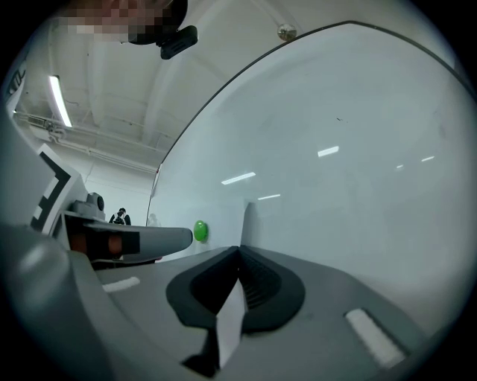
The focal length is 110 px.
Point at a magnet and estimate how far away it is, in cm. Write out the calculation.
Position in the image: (199, 231)
Edge pixels: (200, 220), (200, 242)
Size in the image = 242 - 220 = 22 px
Physical size: about 3.1 cm
Distance = focal length * physical size / size in the image = 110 * 3.1 / 22 = 15.5 cm
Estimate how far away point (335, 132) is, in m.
0.072
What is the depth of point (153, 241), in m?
0.084
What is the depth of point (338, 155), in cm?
6.9
